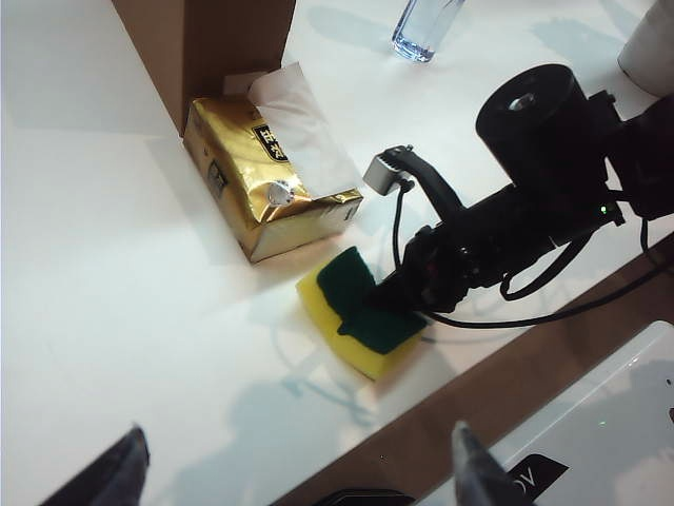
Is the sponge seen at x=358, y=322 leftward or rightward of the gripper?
right

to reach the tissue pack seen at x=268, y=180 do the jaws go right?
no

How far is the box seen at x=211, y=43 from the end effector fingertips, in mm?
approximately 354mm

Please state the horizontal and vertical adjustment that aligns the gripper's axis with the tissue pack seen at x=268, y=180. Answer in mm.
54mm left / 51mm down

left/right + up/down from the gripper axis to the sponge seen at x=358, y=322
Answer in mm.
17mm right / 152mm down

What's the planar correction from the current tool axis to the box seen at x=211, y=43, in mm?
98mm left / 42mm up

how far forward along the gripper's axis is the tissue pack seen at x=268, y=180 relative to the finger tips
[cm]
approximately 28.9cm

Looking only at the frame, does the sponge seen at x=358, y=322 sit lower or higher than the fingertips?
higher

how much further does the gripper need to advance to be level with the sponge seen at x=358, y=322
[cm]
approximately 24.1cm

